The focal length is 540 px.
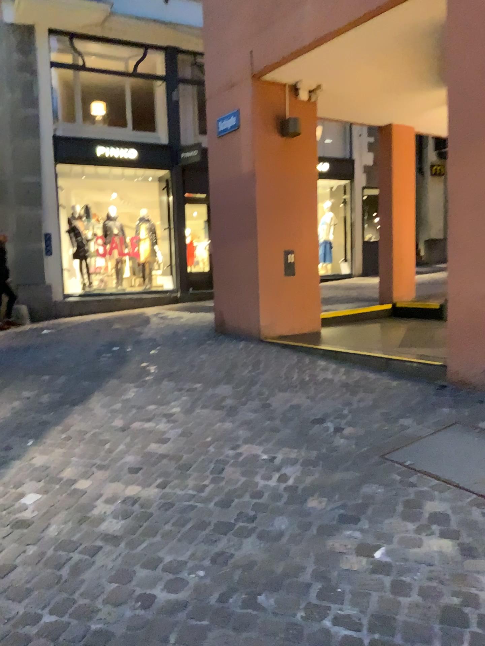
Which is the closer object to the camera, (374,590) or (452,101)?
(374,590)

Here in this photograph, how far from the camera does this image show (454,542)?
83.2 inches

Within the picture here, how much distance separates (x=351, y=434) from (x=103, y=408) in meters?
1.86

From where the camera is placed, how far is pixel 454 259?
378cm

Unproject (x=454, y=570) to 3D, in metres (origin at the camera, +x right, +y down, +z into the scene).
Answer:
(0.77, 0.92, 1.95)

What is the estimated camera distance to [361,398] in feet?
12.6

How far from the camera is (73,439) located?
348cm

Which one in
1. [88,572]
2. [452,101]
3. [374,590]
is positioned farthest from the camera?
[452,101]

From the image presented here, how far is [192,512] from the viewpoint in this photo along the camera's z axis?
2498 mm

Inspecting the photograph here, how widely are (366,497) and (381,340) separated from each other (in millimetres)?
2513

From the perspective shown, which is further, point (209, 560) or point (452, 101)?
point (452, 101)

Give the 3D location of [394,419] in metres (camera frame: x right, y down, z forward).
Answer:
(0.98, 0.66, 3.44)

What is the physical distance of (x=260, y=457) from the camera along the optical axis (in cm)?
304

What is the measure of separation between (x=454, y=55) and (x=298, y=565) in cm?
360

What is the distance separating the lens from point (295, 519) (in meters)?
2.37

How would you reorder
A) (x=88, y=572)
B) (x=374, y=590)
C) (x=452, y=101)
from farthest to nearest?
1. (x=452, y=101)
2. (x=88, y=572)
3. (x=374, y=590)

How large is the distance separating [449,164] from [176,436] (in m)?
2.73

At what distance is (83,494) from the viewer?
2.74 m

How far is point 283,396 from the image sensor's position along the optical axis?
159 inches

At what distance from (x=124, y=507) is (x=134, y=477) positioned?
317mm

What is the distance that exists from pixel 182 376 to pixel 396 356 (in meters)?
1.85

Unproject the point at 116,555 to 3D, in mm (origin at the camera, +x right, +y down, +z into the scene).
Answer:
(-514, 983, 2209)
